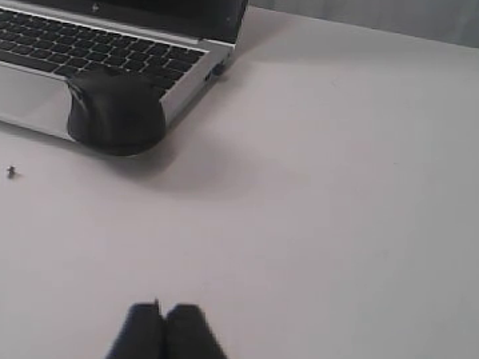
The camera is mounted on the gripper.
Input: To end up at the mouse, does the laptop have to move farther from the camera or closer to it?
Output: closer
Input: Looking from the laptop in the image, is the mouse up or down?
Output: down
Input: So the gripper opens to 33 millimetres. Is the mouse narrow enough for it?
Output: no
